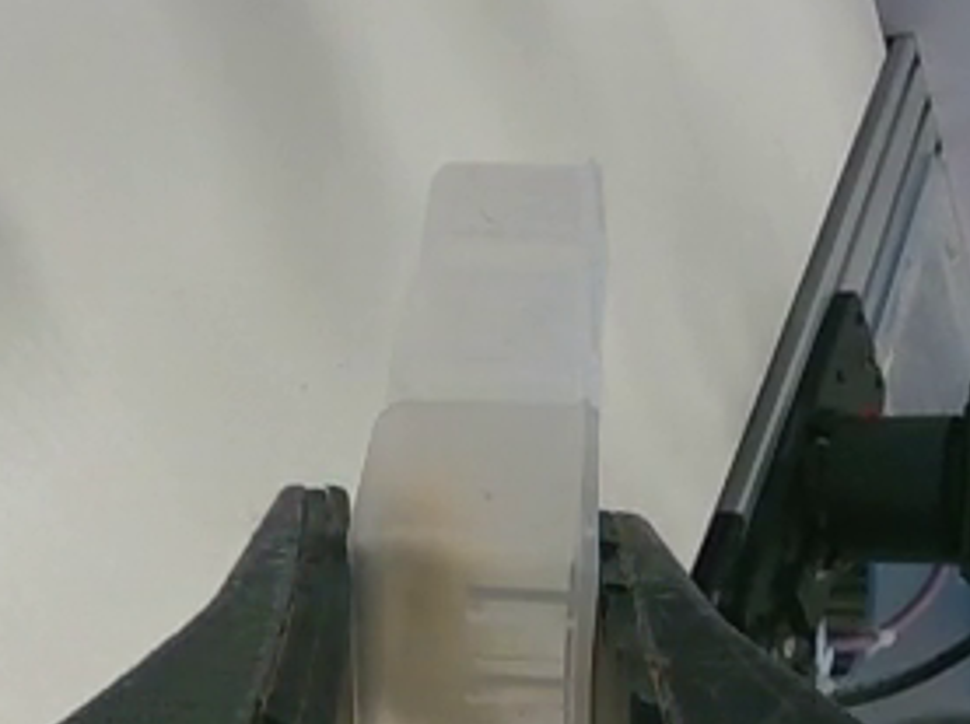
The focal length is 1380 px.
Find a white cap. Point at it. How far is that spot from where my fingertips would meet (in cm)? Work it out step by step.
Where the fingertips would meet: pixel (472, 529), depth ≈ 14.9 cm
White cap: pixel (474, 508), depth ≈ 12.8 cm
Ahead = object depth − fingertip depth = 12.8 − 14.9 = -2.1 cm
Right of the fingertips ≈ 0.1 cm
Down from the fingertips ≈ -0.4 cm
Distance = √(ahead² + right² + down²) = √((-2.1)² + 0.1² + (-0.4)²) = 2.1 cm
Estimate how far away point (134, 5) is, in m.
0.275
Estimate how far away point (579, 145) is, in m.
0.434
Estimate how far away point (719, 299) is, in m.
0.527
